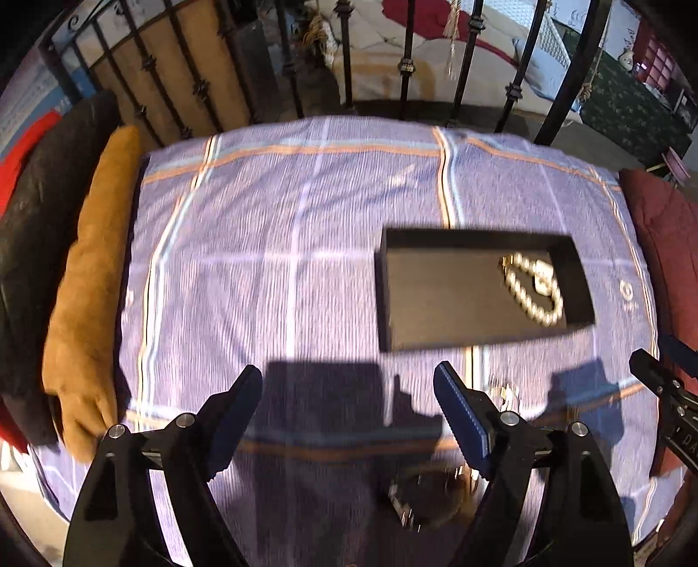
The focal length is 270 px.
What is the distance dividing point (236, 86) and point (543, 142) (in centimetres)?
71.0

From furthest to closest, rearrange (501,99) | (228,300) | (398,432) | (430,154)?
(501,99)
(430,154)
(228,300)
(398,432)

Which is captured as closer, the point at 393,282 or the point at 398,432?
the point at 398,432

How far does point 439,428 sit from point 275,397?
13.1 centimetres

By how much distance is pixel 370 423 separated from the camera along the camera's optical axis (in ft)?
0.604

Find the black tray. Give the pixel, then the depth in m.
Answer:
(440, 305), 0.219 m

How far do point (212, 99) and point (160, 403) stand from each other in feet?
2.084

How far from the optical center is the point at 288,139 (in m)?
0.289

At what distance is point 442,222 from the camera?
248 mm

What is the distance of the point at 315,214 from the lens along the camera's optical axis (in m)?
0.247

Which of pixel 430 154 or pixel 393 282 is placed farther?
pixel 430 154

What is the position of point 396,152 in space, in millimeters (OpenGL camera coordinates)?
(56, 165, -278)

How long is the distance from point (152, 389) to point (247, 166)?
265 millimetres

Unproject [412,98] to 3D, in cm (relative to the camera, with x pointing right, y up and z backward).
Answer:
(22.7, 69.9, -75.3)

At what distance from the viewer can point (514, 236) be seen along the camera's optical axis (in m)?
0.204

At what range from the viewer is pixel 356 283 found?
0.741 ft

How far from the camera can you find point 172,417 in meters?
0.182

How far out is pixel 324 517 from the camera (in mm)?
152
